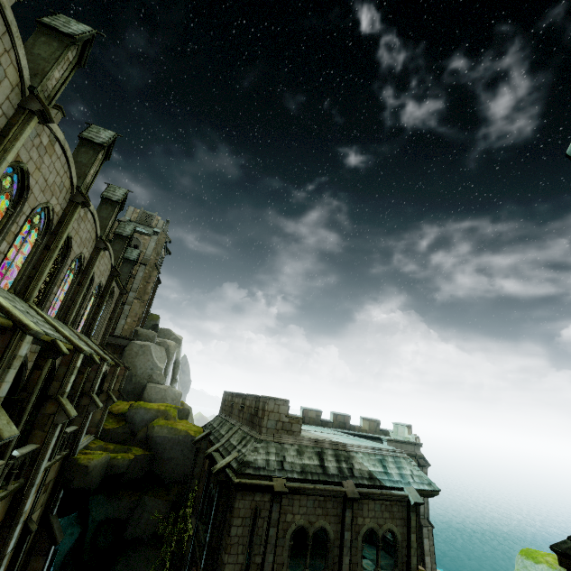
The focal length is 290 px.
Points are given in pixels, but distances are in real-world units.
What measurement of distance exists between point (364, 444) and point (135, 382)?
24.9 metres

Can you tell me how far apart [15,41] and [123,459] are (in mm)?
23166

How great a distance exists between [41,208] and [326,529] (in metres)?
20.4

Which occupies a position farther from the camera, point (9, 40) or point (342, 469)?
point (342, 469)

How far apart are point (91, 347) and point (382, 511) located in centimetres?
1955

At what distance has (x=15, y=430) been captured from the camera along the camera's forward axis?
8218 mm

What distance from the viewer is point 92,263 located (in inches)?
812

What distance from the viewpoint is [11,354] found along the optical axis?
27.1 feet

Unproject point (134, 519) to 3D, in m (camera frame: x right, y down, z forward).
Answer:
(-10.78, 16.69, 20.74)

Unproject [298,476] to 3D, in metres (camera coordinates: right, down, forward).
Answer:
(0.60, 9.20, 13.95)

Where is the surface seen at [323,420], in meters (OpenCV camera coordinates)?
(4.02, 14.40, 30.84)

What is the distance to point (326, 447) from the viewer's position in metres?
15.9

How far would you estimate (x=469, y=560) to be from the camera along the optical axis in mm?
70174

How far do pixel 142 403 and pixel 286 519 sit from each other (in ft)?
61.2

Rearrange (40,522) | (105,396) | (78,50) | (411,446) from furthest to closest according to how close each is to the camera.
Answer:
(411,446)
(105,396)
(40,522)
(78,50)

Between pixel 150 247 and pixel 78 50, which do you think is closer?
pixel 78 50

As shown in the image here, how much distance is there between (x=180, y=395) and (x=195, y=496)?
14.6 m

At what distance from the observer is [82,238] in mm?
18671

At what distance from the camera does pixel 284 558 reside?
12.6 meters

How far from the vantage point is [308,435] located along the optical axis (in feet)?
58.6

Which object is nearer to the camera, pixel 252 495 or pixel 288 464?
pixel 252 495

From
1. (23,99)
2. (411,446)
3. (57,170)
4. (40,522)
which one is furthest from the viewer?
(411,446)

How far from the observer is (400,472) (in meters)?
16.5
